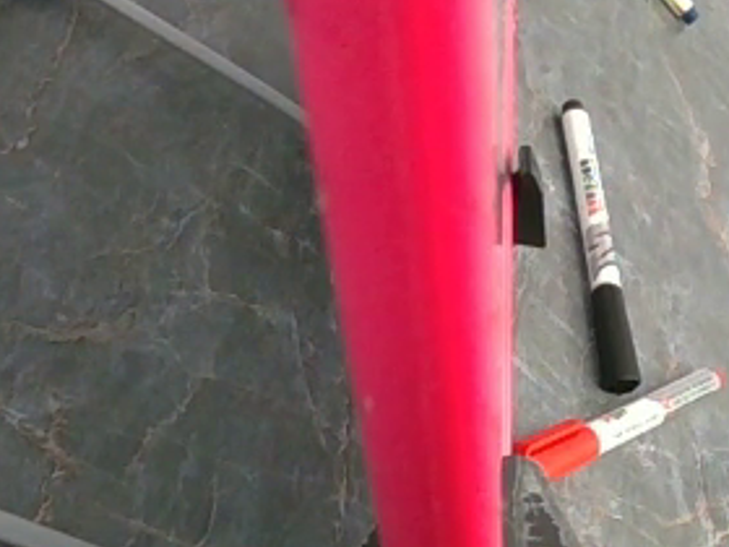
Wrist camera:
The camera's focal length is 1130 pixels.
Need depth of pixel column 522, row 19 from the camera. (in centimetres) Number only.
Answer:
48.0
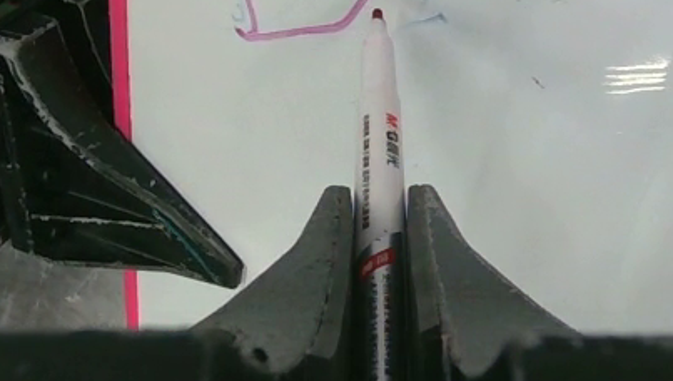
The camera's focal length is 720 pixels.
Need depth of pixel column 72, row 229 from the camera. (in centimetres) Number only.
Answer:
28.3
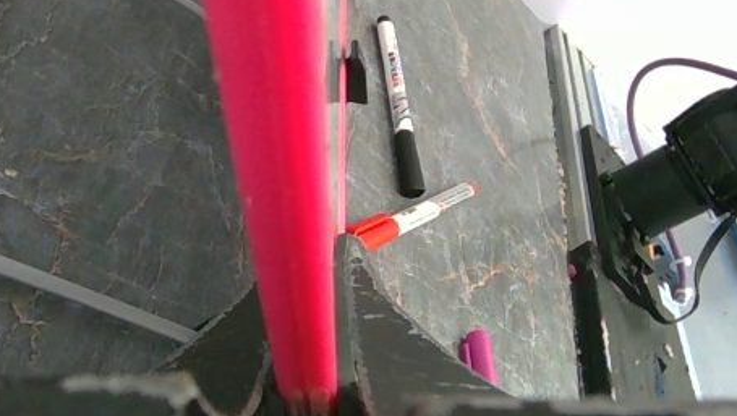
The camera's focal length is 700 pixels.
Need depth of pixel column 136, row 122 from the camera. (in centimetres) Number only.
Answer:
24.9
